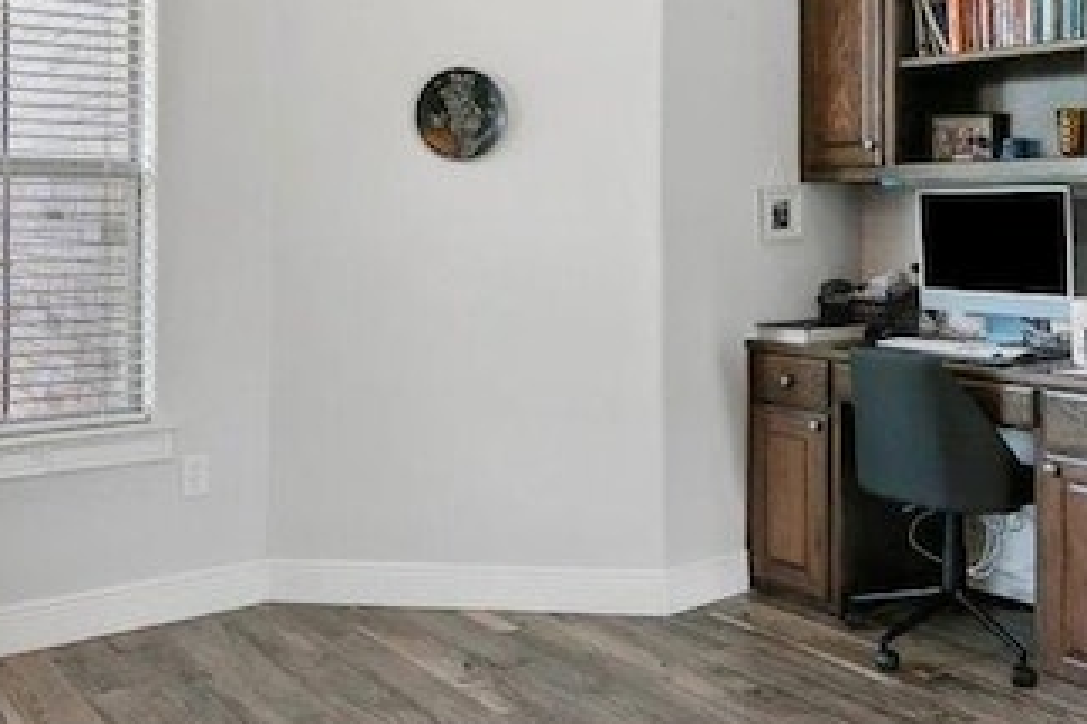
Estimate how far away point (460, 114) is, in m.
3.87
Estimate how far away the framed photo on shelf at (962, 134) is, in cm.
387.9
